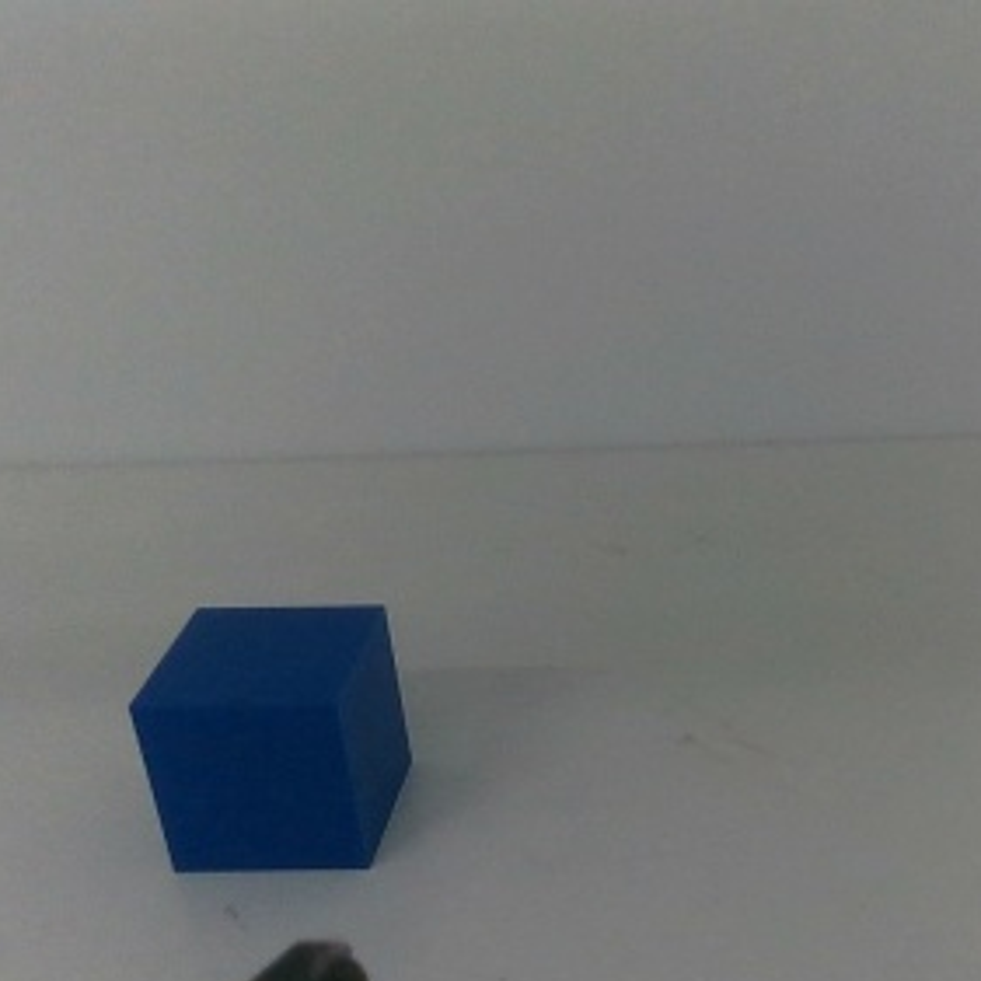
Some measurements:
Tell me the width of the blue cube at (274, 738) in the real world. -> 7.1 centimetres
How far does the blue cube at (274, 738) lie from the point of view of this shot? -> 39.0 centimetres
